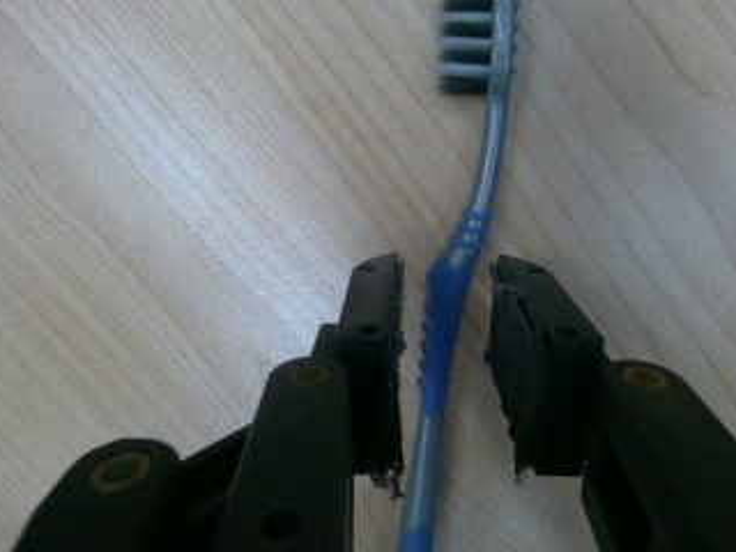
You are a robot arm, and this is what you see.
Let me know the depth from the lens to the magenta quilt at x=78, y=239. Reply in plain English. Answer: I can't spot any magenta quilt.
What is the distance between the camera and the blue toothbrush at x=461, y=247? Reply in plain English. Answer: The camera is separated from the blue toothbrush at x=461, y=247 by 4.6 in.
